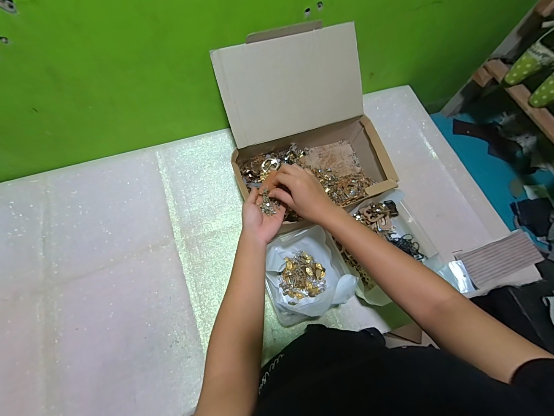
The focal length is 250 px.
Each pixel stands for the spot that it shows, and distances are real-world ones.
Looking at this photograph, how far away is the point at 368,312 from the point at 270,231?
0.957 feet

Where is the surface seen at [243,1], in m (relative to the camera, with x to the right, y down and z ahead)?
(-0.059, -0.360, 0.430)

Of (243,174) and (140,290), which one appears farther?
(243,174)

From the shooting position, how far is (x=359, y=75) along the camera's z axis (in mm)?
552

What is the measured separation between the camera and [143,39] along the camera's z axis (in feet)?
1.41

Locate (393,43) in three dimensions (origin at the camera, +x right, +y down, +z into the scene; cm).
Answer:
(30.0, -42.4, 63.2)

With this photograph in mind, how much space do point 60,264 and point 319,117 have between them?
66.8 centimetres

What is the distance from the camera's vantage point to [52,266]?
53.0cm

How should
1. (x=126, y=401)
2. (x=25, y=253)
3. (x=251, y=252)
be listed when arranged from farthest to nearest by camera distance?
(x=25, y=253) > (x=126, y=401) > (x=251, y=252)

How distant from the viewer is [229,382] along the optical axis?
0.28m

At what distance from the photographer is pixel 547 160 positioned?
0.88 meters

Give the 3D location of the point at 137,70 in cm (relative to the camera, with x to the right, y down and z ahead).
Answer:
(-27.0, -26.6, 47.6)

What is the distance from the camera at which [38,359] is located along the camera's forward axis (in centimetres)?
47.5

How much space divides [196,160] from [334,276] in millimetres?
447

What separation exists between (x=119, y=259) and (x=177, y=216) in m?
0.15

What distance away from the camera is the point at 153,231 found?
1.882 ft

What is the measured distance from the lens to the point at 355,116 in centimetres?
59.6

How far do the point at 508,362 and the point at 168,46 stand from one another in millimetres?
638

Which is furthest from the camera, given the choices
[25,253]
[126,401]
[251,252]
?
[25,253]

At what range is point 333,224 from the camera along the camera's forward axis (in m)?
0.40

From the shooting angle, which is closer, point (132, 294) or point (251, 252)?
point (251, 252)

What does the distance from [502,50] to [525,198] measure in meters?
0.47
